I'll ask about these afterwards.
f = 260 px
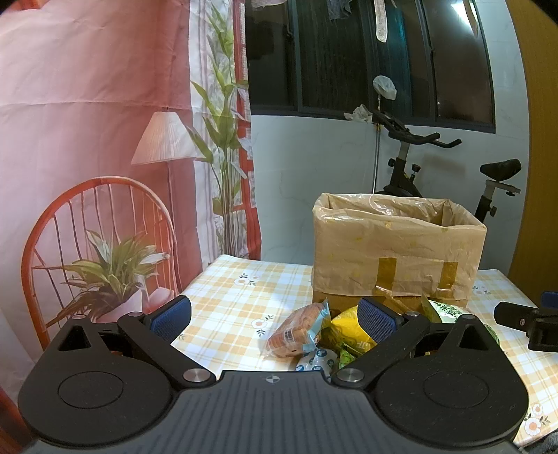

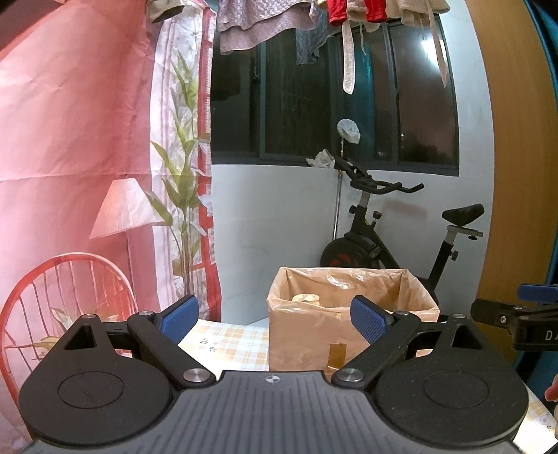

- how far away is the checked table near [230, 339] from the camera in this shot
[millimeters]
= 658
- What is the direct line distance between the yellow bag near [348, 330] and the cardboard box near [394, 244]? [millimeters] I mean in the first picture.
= 146
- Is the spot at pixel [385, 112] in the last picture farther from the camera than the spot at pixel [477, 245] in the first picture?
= yes
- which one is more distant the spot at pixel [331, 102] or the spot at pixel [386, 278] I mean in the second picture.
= spot at pixel [331, 102]
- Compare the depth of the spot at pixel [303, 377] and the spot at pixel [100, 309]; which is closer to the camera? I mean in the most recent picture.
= spot at pixel [303, 377]
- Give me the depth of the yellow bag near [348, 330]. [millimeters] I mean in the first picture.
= 322
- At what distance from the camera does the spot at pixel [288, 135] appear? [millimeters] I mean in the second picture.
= 1704
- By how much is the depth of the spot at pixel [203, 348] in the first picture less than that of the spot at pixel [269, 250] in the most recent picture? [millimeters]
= 1164
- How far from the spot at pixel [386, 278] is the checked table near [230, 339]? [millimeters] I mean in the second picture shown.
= 427
